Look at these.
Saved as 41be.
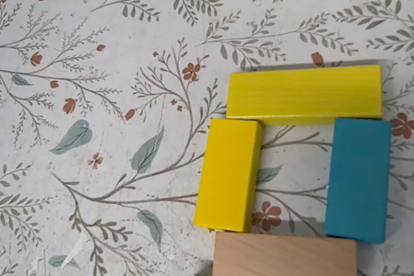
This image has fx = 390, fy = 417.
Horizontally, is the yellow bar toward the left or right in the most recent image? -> right
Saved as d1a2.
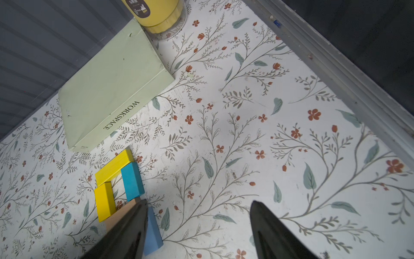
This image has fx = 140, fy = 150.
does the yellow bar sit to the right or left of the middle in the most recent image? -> left
